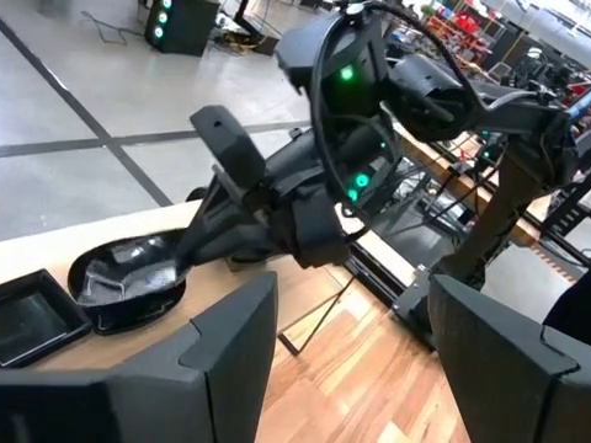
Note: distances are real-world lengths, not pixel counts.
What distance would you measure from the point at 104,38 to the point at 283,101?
1.507 meters

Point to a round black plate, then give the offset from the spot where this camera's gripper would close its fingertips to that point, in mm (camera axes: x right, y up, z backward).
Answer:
(126, 273), offset (-166, -26, -253)

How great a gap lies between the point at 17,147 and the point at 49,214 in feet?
1.455

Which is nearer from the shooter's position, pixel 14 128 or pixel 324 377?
pixel 324 377

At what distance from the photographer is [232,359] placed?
2.61 inches

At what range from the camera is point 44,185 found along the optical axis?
1.774 m

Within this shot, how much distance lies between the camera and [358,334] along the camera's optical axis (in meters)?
0.677

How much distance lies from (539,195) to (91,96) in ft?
8.324

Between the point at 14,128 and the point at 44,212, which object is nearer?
the point at 44,212

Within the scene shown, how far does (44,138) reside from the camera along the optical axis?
1.987 m

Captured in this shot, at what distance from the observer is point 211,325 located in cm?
7.3

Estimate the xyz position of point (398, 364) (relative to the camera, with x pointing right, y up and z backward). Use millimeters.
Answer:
(175, -243, -662)

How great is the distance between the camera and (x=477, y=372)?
0.078 m

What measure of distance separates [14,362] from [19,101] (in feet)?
7.535

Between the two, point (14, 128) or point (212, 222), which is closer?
point (212, 222)

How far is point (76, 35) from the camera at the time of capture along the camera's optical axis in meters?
2.889

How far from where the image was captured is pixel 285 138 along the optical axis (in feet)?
10.426

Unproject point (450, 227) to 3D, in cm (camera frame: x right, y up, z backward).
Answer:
(114.3, -4.1, -286.5)
